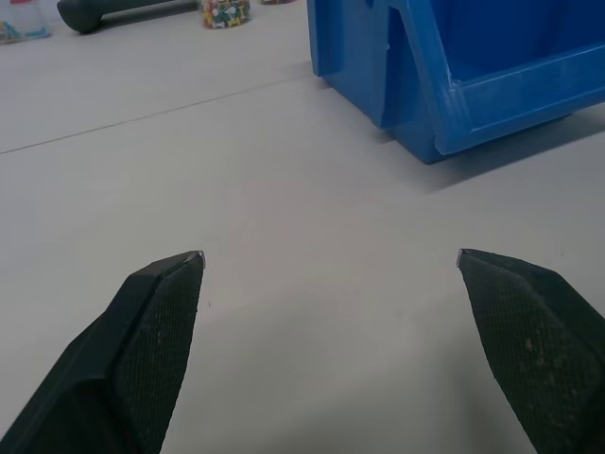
the surface at [514, 83] camera depth = 166 millimetres
the surface at [388, 171] camera depth = 199 millimetres
the surface at [317, 290] camera depth = 144 millimetres
the surface at [414, 370] camera depth = 117 millimetres
the surface at [378, 106] camera depth = 204 millimetres
the surface at [169, 259] camera depth = 91 millimetres
